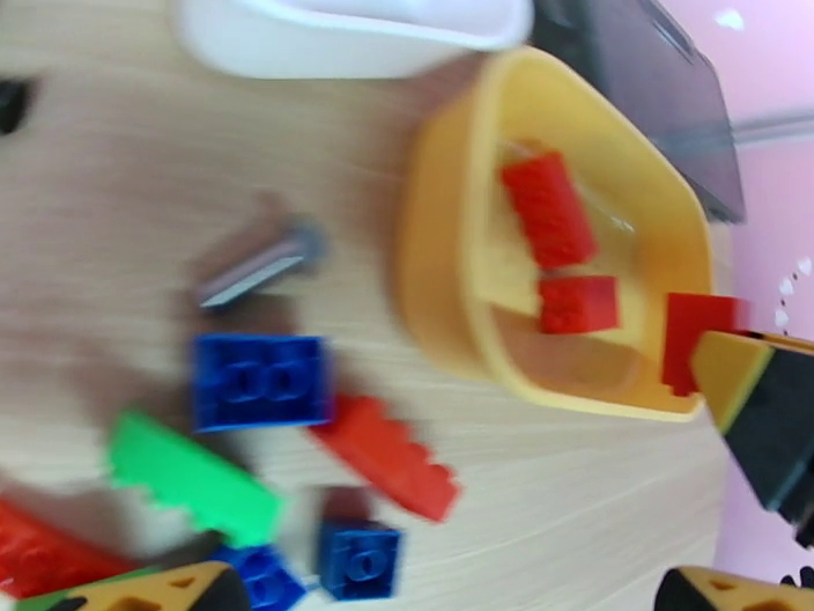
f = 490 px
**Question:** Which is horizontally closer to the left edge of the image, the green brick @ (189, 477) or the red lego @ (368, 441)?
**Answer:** The green brick

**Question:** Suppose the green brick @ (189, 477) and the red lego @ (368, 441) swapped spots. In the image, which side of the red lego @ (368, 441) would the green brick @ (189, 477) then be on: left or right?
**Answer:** Right

